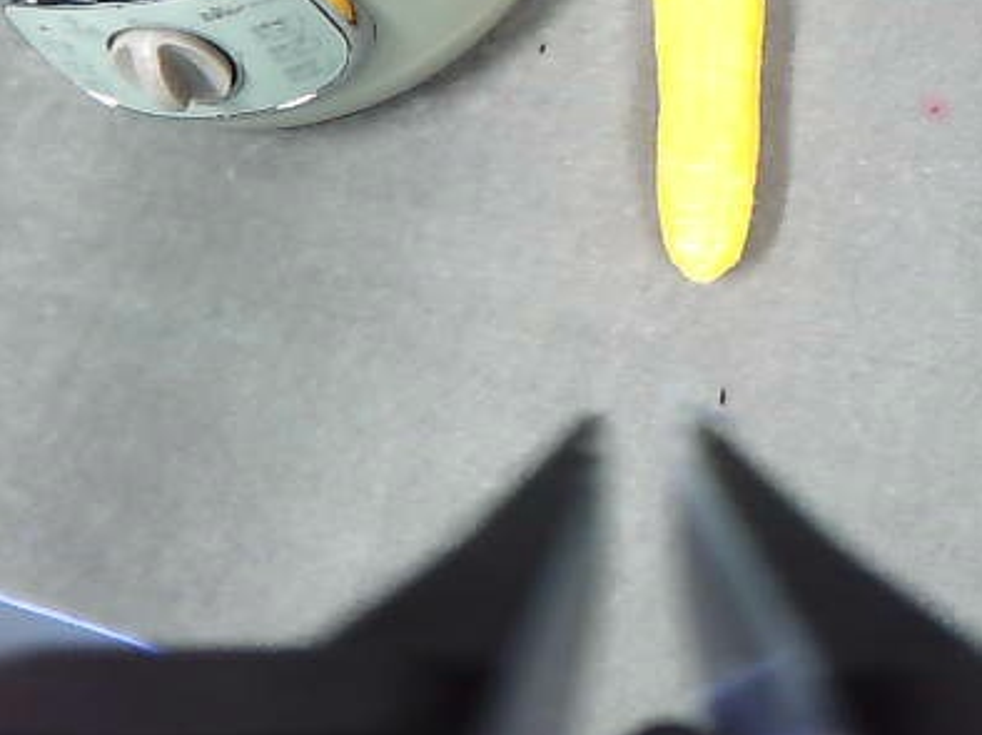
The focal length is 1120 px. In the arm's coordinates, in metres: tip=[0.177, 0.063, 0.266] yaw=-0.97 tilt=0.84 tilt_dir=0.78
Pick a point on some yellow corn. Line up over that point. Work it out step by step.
Yellow corn: at (711, 1)
Where the gripper would land: (802, 670)
Error right in the image: about -0.020 m
Error up in the image: about 0.222 m
Image right, in the arm's axes = (cos(yaw), sin(yaw)) = (cos(-0.97), sin(-0.97)) = (0.565, -0.825)
Image up, in the arm's axes = (-sin(yaw), cos(yaw)) = (0.825, 0.565)
Move = error right * image right + error up * image up = -0.020 * (0.565, -0.825) + 0.222 * (0.825, 0.565) = (0.172, 0.142) m
Goal = tip + move = (0.177, 0.063) + (0.172, 0.142) = (0.349, 0.205) m
Length of the move = sqrt(0.172^2 + 0.142^2) = 0.223 m
Lined up before the move (within 0.02 m)? 0.223 >= 0.02, so no
